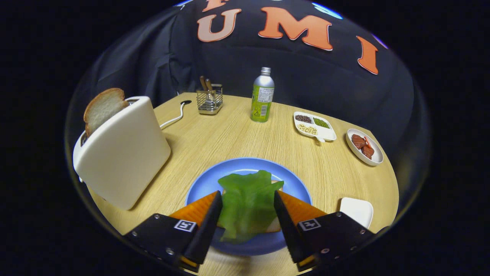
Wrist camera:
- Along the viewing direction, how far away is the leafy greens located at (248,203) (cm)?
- 14.1 cm
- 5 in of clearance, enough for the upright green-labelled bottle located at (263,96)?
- yes
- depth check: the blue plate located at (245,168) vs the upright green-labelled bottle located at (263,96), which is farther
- the upright green-labelled bottle
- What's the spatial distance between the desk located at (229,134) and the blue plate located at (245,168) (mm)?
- 141 mm
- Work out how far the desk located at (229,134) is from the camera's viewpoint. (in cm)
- 33.1 cm
